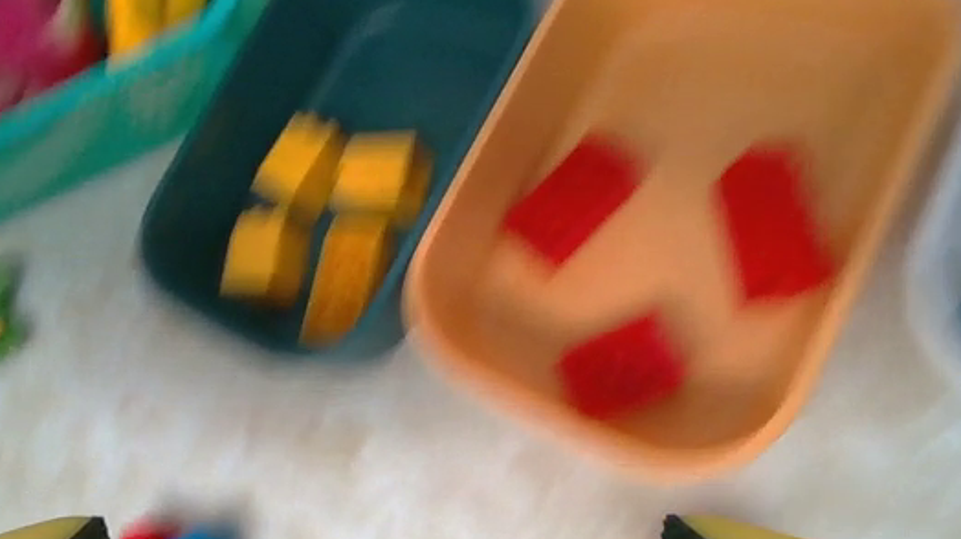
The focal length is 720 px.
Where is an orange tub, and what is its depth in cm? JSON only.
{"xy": [710, 35], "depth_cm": 37.1}
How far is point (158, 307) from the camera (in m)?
0.462
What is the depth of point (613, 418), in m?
0.324
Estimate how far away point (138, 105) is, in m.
0.441
